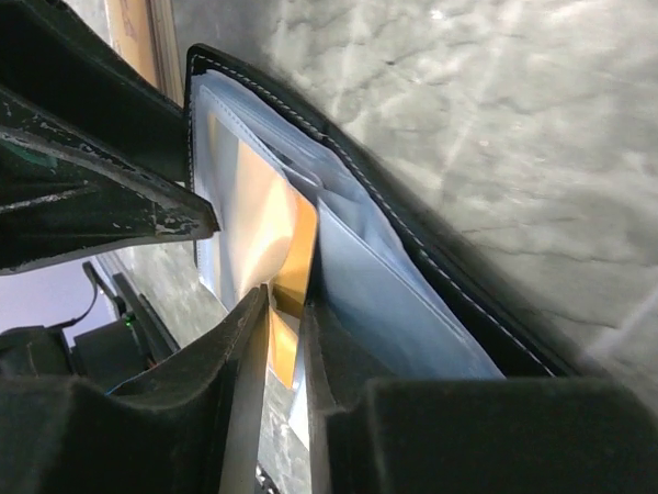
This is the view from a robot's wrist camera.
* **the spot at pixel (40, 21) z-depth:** 141 mm
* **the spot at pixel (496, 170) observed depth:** 86 mm
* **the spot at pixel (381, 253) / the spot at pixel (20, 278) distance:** 697 mm
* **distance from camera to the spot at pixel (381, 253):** 109 mm
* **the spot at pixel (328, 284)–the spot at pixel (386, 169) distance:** 35 mm
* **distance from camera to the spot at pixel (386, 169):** 109 mm
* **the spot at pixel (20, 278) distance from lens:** 643 mm
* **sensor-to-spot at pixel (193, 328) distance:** 322 mm
